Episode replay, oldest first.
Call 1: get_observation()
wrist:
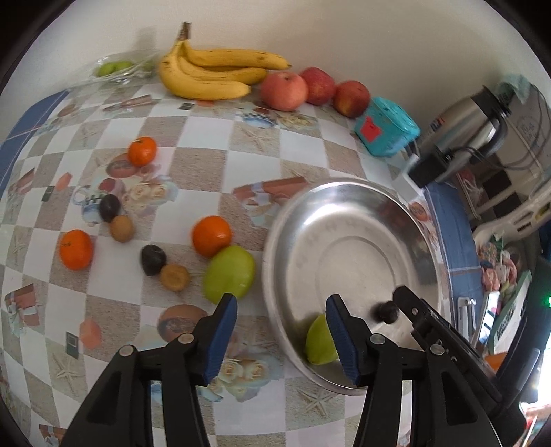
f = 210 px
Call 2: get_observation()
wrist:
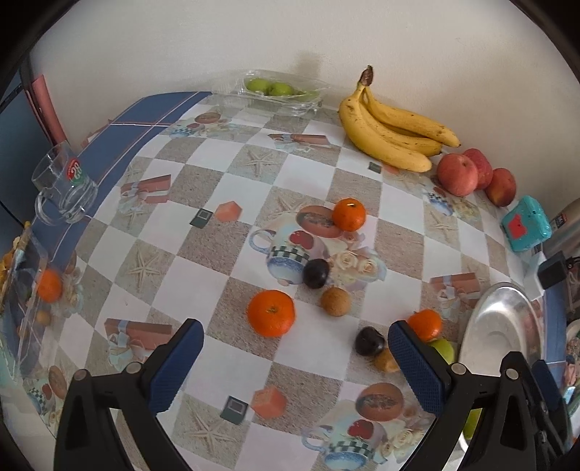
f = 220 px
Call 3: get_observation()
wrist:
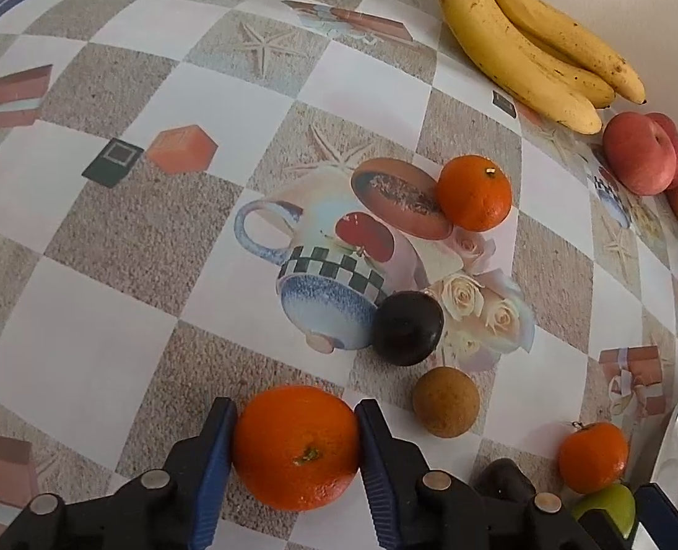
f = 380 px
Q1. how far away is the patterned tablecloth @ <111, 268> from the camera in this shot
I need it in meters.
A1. about 0.124 metres

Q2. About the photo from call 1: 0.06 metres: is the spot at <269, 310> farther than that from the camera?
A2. yes

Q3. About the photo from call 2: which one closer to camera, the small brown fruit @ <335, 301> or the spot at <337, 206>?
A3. the small brown fruit @ <335, 301>

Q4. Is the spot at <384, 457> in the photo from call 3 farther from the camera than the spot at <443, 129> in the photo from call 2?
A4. no

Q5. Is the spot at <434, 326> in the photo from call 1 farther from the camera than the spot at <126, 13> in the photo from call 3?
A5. no

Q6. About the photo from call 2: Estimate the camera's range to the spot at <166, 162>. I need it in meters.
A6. about 0.264 metres

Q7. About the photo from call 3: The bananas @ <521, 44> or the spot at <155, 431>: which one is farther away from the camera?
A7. the bananas @ <521, 44>

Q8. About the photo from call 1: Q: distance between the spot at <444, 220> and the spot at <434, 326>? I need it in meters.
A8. about 0.334 metres

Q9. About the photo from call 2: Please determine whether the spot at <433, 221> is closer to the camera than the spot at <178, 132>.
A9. yes

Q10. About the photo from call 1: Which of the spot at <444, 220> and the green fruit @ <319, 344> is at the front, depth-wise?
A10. the green fruit @ <319, 344>

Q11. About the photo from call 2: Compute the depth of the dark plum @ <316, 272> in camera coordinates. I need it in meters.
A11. about 0.193 metres

